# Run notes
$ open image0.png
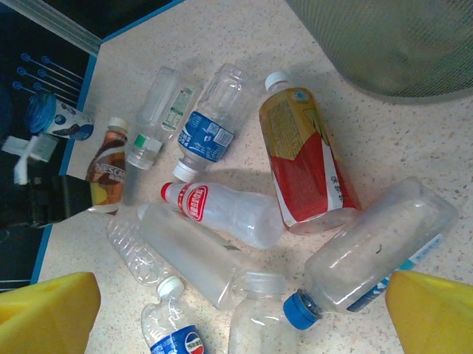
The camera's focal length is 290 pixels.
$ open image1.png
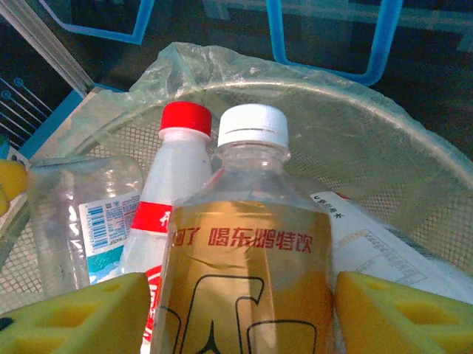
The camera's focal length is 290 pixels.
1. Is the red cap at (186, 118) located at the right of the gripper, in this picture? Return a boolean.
False
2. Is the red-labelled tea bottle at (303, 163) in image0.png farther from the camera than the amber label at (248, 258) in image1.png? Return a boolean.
True
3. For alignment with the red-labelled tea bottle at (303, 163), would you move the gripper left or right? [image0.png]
right
